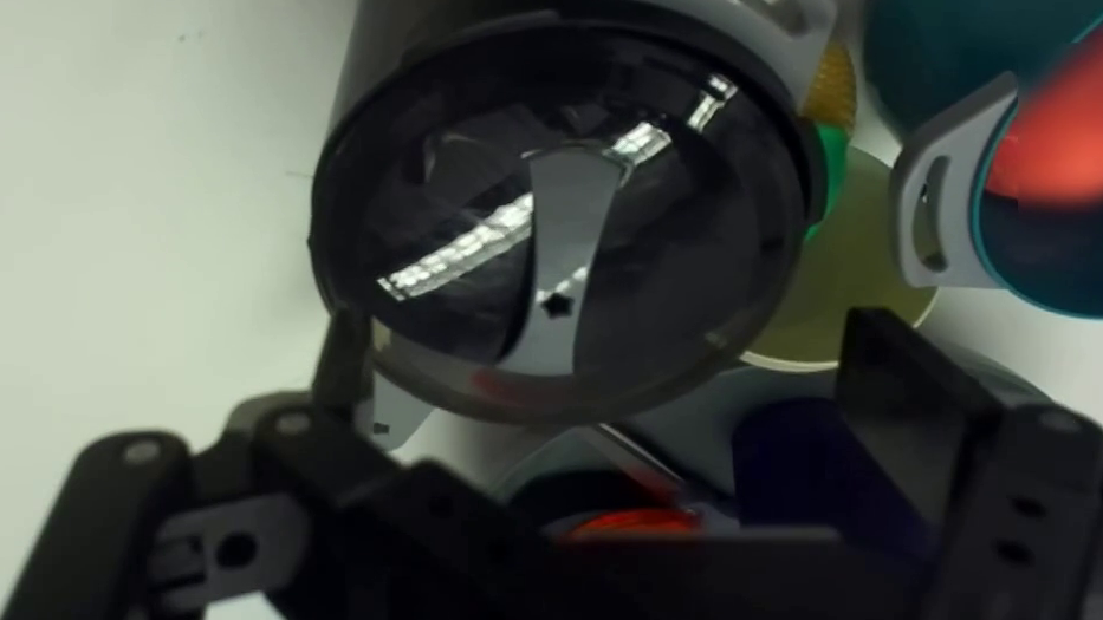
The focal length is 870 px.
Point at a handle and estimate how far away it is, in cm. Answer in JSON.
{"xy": [936, 167], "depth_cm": 20.3}
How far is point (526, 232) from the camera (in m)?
0.184
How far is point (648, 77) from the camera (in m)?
0.165
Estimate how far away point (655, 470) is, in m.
0.344
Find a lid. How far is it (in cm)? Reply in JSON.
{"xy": [558, 228], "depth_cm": 17.8}
